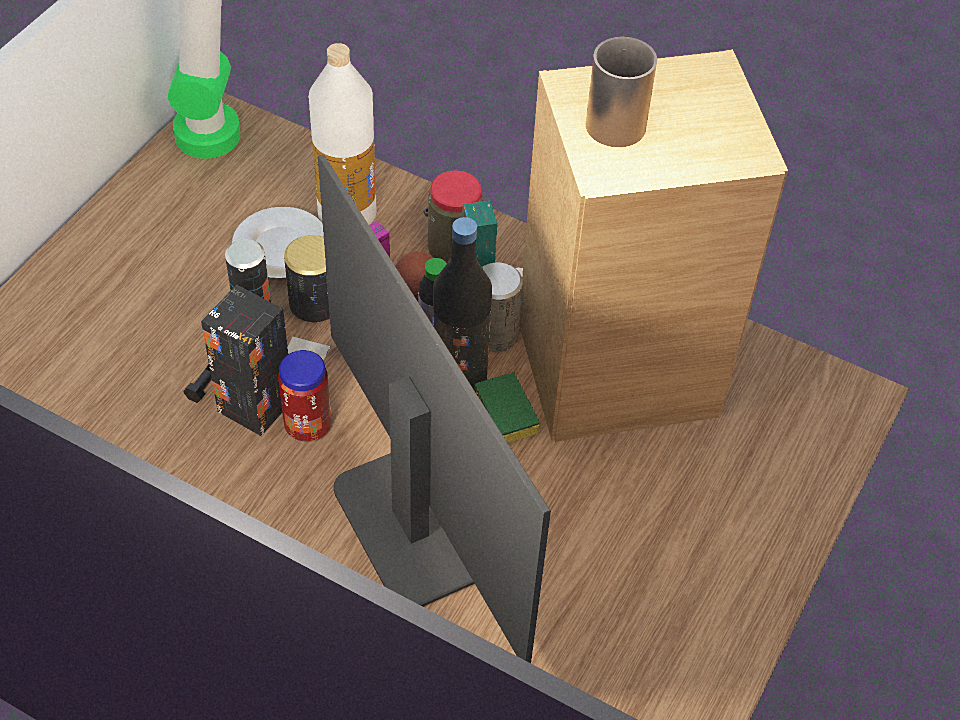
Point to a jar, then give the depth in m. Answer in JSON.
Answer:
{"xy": [304, 395], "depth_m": 1.889}

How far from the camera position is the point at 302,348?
2.069 metres

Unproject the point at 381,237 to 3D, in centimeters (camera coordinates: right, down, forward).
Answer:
(-13.9, -17.3, 210.3)

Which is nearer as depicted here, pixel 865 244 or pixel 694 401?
pixel 694 401

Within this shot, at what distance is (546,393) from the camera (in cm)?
197.8

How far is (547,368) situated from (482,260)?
18.7 centimetres

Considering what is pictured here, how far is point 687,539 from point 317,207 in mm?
753

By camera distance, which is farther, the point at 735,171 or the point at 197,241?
the point at 197,241

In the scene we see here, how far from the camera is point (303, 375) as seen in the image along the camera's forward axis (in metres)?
1.885

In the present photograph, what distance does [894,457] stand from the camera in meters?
2.783

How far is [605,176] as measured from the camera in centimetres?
164.2

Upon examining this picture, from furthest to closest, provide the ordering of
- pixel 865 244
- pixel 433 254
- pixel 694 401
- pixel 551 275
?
1. pixel 865 244
2. pixel 433 254
3. pixel 694 401
4. pixel 551 275

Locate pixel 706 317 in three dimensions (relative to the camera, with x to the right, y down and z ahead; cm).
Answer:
(28.0, -5.3, 183.7)

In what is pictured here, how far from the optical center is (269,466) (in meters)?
1.950

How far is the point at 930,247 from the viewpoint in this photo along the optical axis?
3115 mm

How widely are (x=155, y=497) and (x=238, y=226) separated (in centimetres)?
76.1

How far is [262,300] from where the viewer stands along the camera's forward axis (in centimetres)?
187.0

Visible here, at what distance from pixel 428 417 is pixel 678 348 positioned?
1.236ft

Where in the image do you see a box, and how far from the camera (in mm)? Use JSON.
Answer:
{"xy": [246, 357], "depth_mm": 1847}
